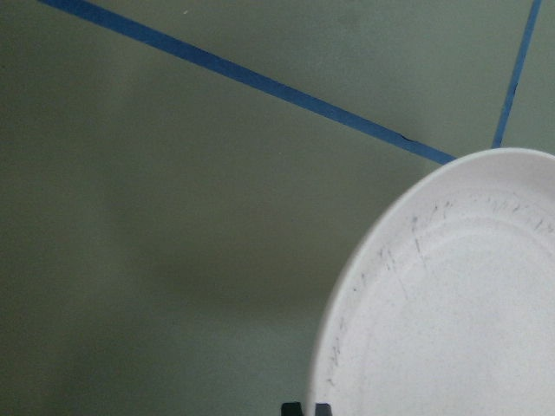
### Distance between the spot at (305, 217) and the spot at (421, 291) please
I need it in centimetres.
12.2 centimetres

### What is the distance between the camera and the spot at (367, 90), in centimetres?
30.7 centimetres

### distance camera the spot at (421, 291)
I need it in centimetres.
19.5 centimetres

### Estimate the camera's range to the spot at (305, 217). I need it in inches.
11.9 inches

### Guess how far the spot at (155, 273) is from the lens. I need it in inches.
10.4 inches

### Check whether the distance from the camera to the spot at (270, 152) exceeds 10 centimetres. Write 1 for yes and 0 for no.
1

